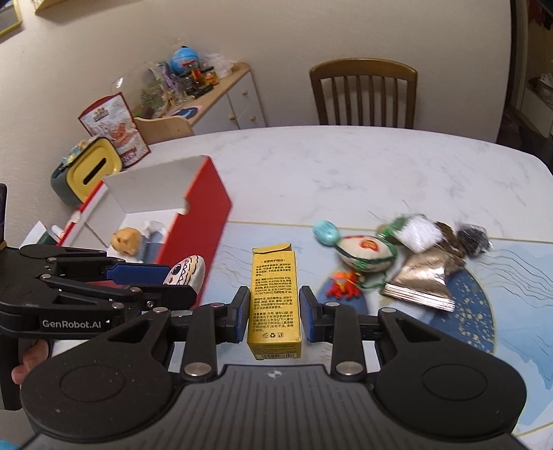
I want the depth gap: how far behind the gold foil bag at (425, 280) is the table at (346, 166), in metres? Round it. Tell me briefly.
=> Around 0.20 m deeper.
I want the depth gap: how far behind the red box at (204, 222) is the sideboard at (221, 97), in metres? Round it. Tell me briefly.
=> Around 0.49 m deeper.
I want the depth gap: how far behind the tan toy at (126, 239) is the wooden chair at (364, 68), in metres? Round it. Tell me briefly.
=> Around 0.45 m deeper.
